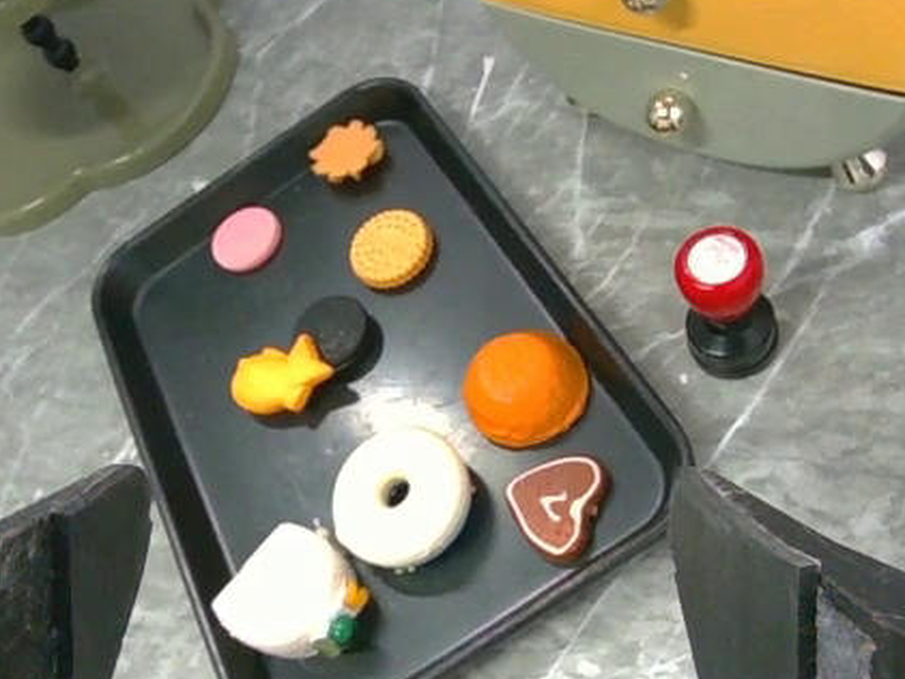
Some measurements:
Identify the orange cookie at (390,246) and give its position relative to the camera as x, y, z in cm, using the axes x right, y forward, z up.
(-2.9, 52.5, 7.3)
